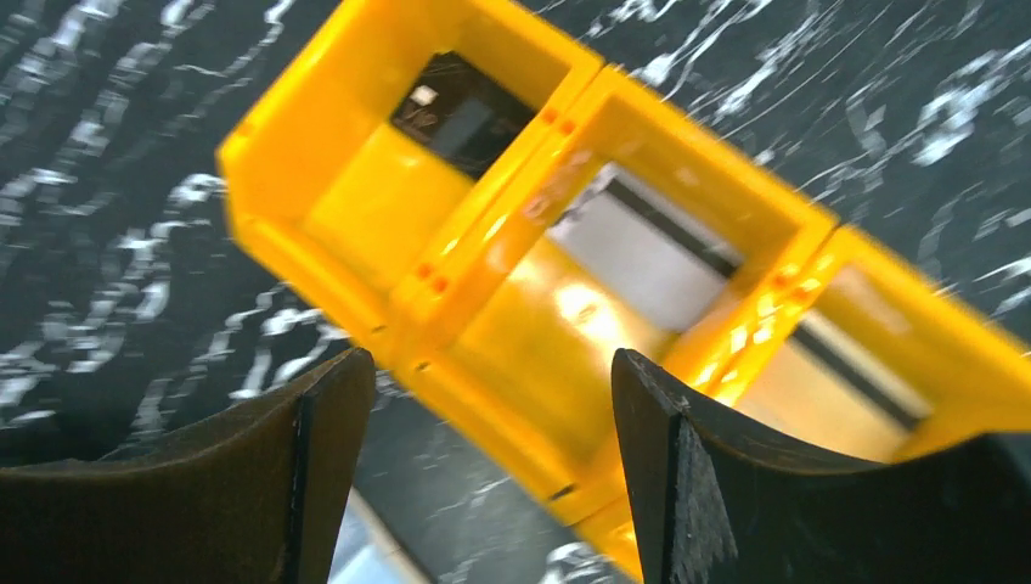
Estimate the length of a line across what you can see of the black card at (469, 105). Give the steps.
Physical size ≈ 5.6 cm
Opposite edges: (435, 153), (490, 77)
Size in the image = √((490 − 435)² + (153 − 77)²) = 94 px
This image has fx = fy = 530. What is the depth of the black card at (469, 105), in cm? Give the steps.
Depth = focal length × physical size / size in the image = 530 × 5.6 / 94 = 31.6 cm
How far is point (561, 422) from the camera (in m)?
0.29
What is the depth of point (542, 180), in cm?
23.2
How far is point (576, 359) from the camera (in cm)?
29.4
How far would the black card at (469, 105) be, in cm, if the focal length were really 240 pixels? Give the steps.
Depth = focal length × physical size / size in the image = 240 × 5.6 / 94 = 14.3 cm
